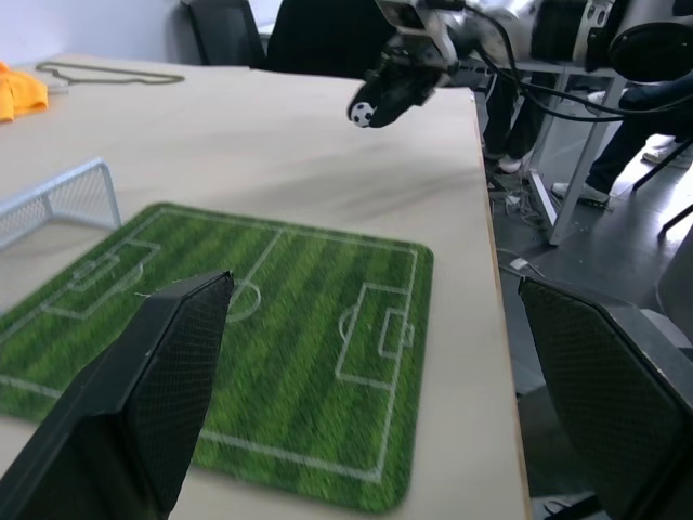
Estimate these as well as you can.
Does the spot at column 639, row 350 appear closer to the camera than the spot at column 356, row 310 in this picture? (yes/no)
yes
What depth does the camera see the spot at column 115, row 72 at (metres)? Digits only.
0.770
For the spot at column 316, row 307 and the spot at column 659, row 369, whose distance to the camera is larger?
spot at column 316, row 307
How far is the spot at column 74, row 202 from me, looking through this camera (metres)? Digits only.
0.357
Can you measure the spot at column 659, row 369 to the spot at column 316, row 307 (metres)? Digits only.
0.206
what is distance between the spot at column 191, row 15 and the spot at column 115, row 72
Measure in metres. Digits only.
0.629
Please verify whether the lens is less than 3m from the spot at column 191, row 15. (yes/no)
yes
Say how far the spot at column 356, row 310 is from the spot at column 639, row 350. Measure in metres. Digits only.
0.196
